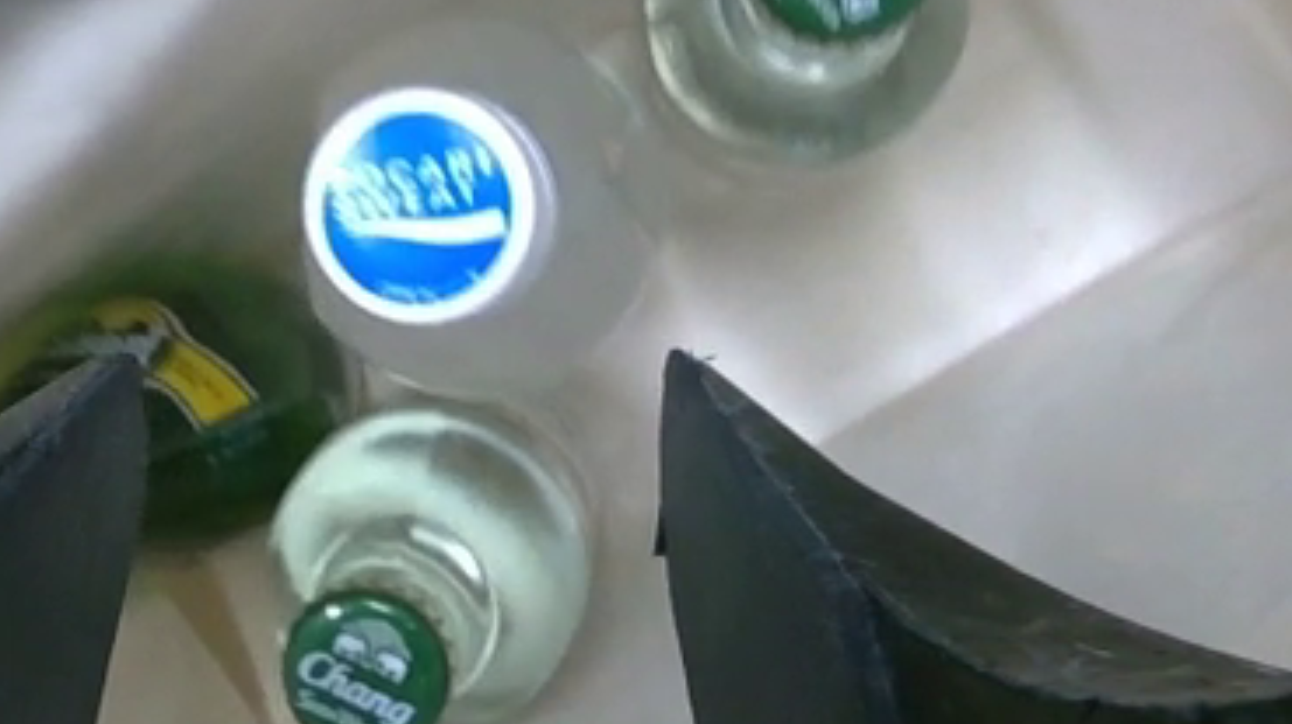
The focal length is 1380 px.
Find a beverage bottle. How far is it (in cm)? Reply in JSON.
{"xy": [435, 547], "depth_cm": 23.8}
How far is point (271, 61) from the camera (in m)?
0.23
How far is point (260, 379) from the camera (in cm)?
29.6
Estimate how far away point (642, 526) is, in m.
0.37
